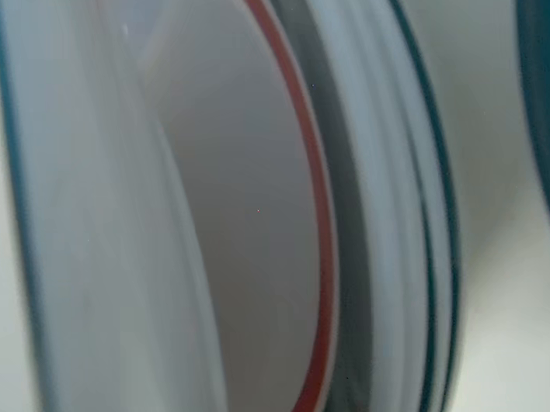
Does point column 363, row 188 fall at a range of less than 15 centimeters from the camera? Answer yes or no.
yes
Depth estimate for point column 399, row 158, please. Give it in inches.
3.4
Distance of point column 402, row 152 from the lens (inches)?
3.4
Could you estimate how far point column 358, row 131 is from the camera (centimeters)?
8.4
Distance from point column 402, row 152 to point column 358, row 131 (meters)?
0.008
